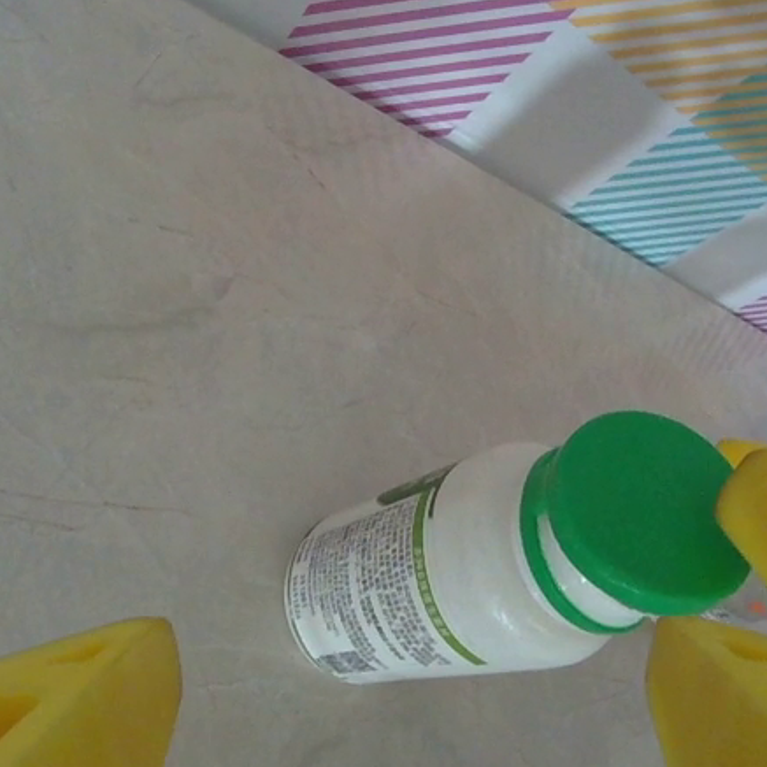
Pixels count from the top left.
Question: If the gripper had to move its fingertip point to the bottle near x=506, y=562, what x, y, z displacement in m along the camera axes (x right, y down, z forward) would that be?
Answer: (0.018, -0.002, 0.042)

